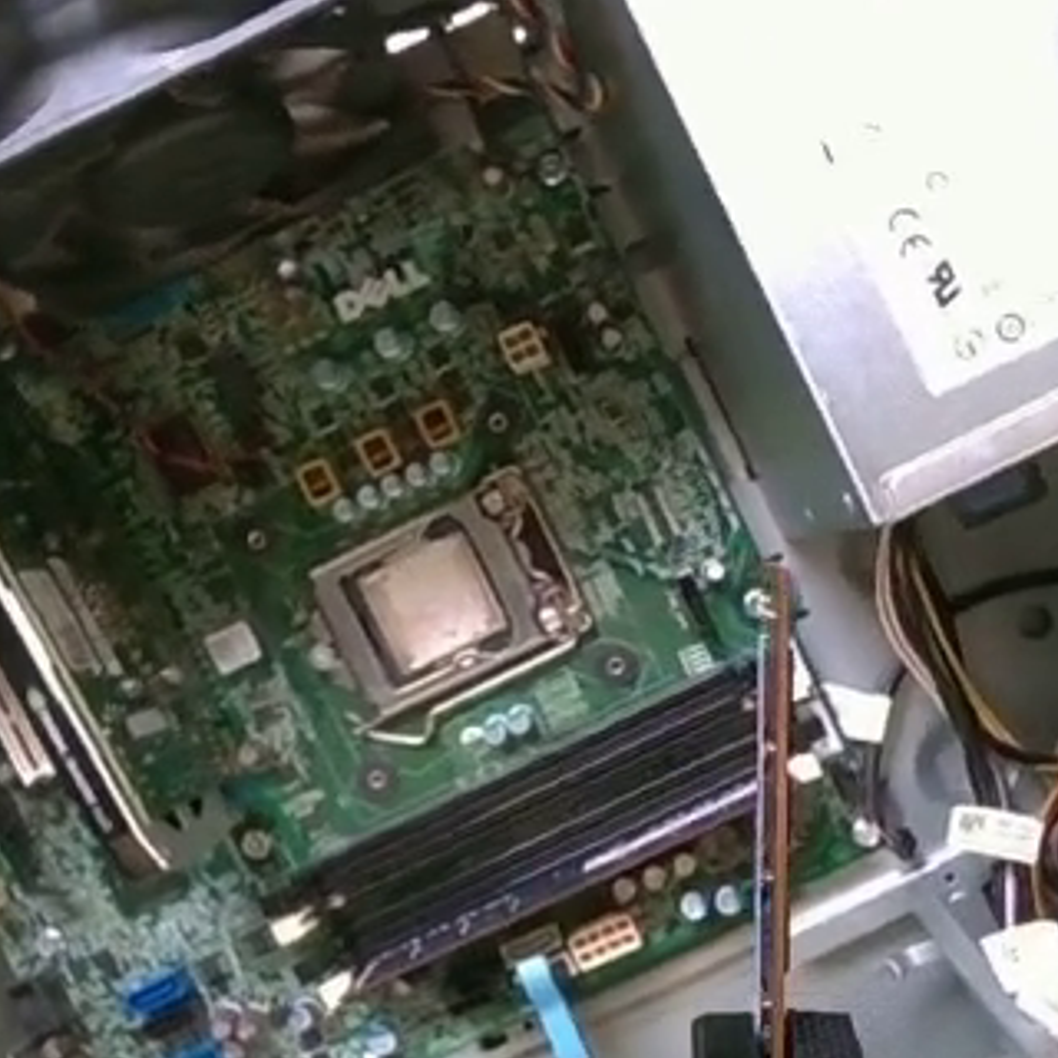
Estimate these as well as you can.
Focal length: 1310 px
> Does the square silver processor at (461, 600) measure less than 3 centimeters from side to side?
no
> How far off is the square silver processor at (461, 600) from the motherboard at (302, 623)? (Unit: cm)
My estimate is 4.6 centimeters.
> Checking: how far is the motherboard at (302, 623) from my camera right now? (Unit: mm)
367 millimeters.
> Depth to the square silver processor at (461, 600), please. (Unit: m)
About 0.363 meters from the camera.
